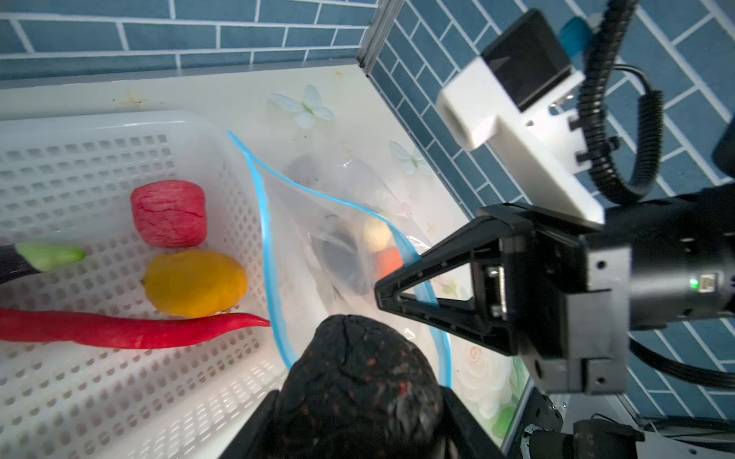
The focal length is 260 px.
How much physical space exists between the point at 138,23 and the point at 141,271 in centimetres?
30.9

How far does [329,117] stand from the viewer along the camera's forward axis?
0.488m

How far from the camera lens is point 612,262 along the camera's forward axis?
3.69 inches

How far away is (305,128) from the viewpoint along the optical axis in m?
0.448

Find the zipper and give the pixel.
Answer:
(265, 222)

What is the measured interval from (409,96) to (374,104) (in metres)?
0.117

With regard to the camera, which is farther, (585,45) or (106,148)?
(106,148)

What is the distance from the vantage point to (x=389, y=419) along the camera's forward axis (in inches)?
2.64

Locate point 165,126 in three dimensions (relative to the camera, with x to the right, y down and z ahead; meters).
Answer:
(-0.181, -0.107, 0.241)

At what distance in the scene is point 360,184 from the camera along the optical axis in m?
0.462

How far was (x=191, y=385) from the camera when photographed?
256 mm

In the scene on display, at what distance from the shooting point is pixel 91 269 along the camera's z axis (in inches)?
9.91

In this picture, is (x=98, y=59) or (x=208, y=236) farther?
(x=98, y=59)

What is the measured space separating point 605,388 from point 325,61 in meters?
0.650

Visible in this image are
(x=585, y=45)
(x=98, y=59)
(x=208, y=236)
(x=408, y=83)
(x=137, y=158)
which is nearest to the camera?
(x=585, y=45)

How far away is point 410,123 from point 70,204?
2.071 ft

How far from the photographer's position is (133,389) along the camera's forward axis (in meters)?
0.236

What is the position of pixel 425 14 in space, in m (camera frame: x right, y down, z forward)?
(0.140, -0.455, 0.534)
